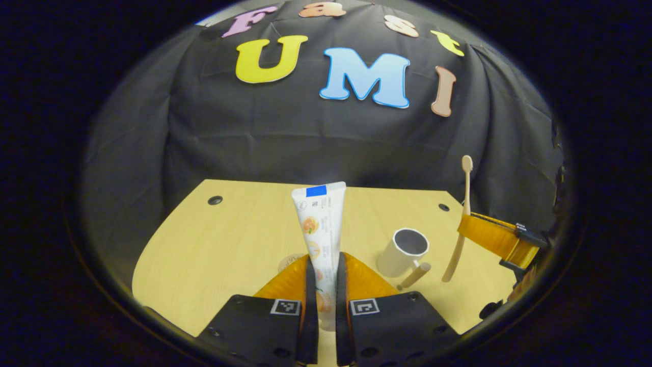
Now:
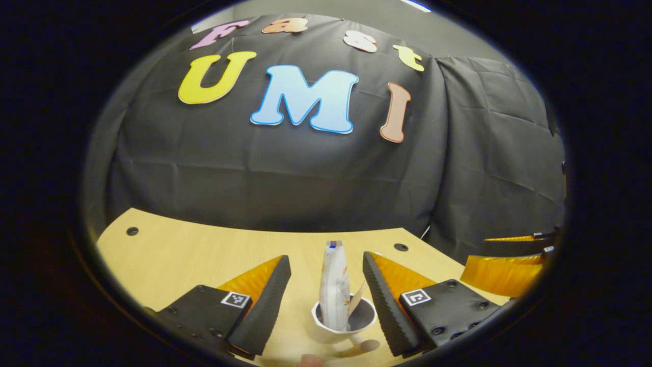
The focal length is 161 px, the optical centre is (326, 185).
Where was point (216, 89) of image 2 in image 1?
[278, 69]
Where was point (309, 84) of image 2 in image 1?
[368, 65]
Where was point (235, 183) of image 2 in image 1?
[312, 148]
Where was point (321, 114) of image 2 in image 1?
[381, 92]
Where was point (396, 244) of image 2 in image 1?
[440, 204]
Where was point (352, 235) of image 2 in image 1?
[408, 192]
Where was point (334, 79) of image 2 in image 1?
[388, 62]
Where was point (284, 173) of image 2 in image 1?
[354, 139]
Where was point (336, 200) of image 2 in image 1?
[395, 163]
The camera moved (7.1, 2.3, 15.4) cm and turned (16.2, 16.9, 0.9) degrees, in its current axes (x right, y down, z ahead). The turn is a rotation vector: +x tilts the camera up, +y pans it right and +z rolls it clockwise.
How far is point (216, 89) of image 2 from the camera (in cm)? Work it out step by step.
In image 1: (278, 69)
Lens distortion: too large to triangulate
Depth by eye ≈ 45.0 cm
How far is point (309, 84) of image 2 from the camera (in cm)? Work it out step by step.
In image 1: (368, 65)
Lens distortion: too large to triangulate
Depth by eye ≈ 56.4 cm
